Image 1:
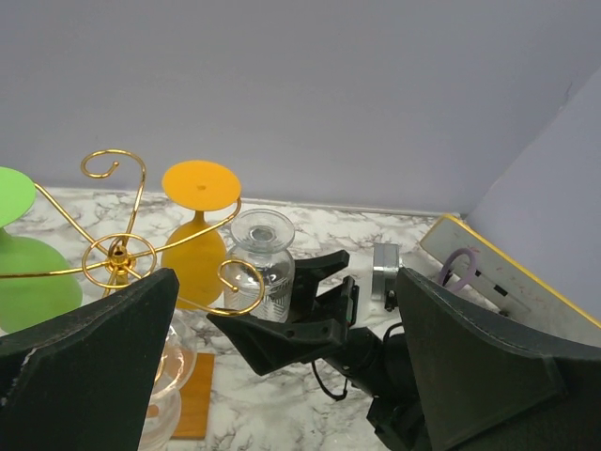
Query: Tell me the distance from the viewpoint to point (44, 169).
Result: Approx. 27.8 inches.
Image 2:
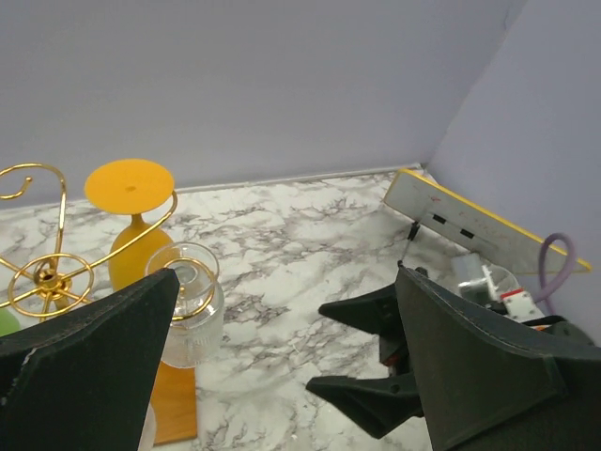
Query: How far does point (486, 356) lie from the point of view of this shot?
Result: Approx. 3.1 inches.
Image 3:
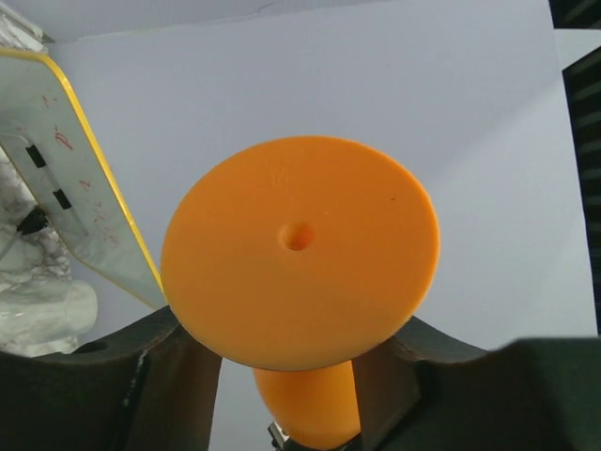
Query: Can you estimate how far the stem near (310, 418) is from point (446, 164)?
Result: Approx. 23.6 inches.
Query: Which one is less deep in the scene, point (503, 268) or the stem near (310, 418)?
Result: The stem near (310, 418).
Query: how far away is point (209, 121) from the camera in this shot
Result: Approx. 27.6 inches.
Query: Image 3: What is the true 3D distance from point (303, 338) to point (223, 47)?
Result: Approx. 29.3 inches.
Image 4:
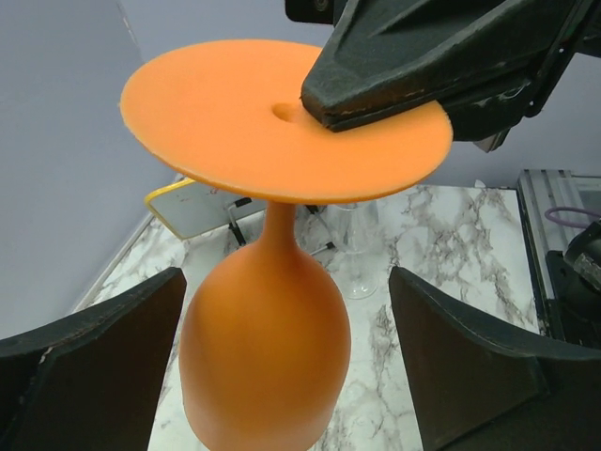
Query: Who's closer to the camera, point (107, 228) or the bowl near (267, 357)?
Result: The bowl near (267, 357).
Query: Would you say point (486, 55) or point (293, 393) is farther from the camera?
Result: Point (293, 393).
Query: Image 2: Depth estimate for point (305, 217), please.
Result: Approx. 33.1 inches.
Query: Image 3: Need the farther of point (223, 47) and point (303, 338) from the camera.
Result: Point (223, 47).
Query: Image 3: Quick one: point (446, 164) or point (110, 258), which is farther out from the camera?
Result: Point (446, 164).
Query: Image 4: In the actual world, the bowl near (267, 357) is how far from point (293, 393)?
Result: Approx. 0.7 inches.
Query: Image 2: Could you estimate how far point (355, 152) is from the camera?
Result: Approx. 37.4 inches.
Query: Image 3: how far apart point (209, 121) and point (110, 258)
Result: Approx. 12.7 inches.
